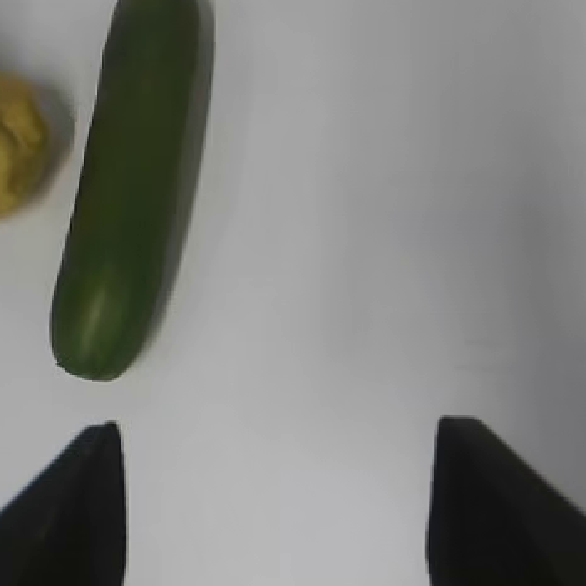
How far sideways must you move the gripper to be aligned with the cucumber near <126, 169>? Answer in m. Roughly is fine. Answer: 0.06 m to the left
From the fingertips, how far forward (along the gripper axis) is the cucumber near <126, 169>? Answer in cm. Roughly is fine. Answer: 22 cm
